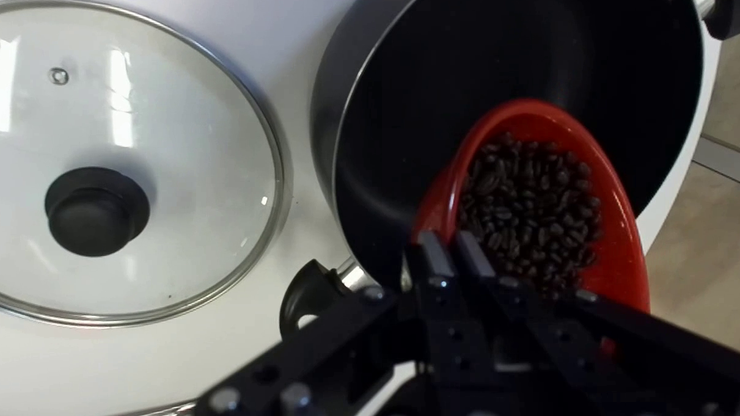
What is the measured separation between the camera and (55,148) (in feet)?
0.950

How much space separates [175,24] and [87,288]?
217 mm

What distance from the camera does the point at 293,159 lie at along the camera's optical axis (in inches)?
13.58

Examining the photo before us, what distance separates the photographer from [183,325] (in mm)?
397

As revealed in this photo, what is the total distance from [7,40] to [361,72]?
8.30 inches

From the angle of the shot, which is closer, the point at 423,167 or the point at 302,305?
the point at 302,305

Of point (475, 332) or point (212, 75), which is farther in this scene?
point (212, 75)

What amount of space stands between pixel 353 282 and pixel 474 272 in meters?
0.166

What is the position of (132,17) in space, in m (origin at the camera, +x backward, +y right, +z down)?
(-0.267, -0.142, -0.114)

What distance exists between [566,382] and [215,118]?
285mm

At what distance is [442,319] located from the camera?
0.105 m

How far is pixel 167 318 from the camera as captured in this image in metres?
0.379

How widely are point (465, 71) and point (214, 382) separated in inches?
14.82

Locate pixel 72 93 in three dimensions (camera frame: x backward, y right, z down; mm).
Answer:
(-277, -186, -71)

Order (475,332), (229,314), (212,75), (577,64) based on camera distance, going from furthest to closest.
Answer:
(229,314) → (577,64) → (212,75) → (475,332)

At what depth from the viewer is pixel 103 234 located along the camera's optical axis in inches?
10.68

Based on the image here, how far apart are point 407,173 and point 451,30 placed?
116mm

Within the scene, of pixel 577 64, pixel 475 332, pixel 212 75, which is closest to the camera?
pixel 475 332

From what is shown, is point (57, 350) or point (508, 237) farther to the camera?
point (57, 350)

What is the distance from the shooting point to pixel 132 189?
0.938 feet

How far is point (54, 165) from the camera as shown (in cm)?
29.4

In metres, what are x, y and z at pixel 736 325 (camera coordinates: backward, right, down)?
(-2.216, 1.785, 0.576)

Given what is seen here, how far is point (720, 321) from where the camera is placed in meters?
2.147
